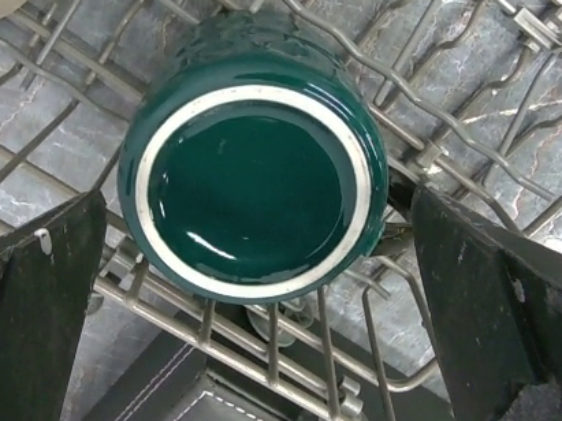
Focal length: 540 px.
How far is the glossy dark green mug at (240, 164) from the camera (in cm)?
16.1
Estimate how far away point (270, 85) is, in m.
0.147
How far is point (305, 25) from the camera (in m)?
0.228
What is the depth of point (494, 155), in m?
0.212
